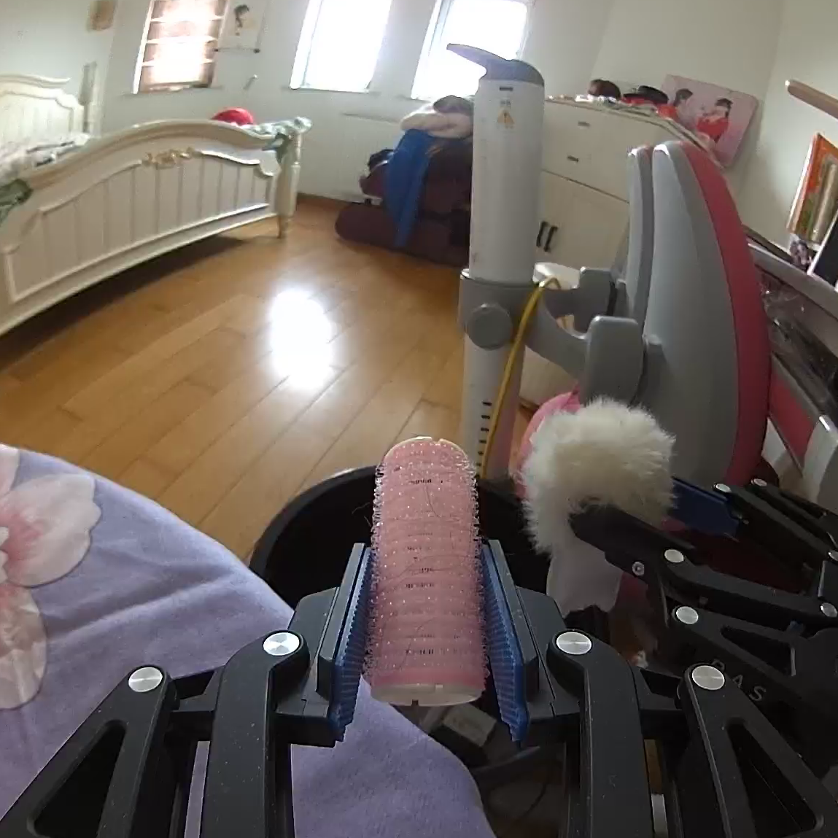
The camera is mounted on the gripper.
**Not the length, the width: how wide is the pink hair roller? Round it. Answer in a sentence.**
Measured across, the pink hair roller comes to 1 inch.

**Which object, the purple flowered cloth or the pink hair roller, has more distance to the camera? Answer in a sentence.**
Checking the purple flowered cloth against the pink hair roller, the farther from the camera turns out to be the purple flowered cloth.

